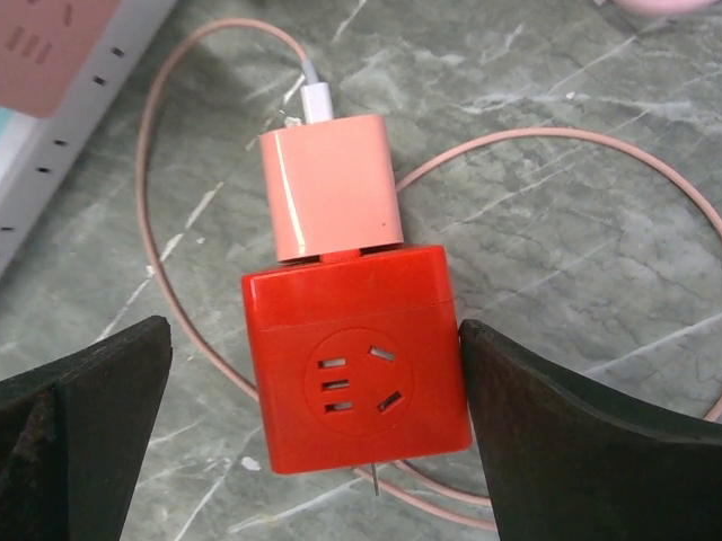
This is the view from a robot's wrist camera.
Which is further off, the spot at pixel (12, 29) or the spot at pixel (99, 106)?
spot at pixel (99, 106)

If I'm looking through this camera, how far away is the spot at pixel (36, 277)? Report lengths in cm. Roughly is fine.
21

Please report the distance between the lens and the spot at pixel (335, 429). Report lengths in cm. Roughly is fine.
14

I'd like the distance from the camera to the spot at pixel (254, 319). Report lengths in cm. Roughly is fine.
14

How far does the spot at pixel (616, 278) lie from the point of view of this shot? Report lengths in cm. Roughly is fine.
19

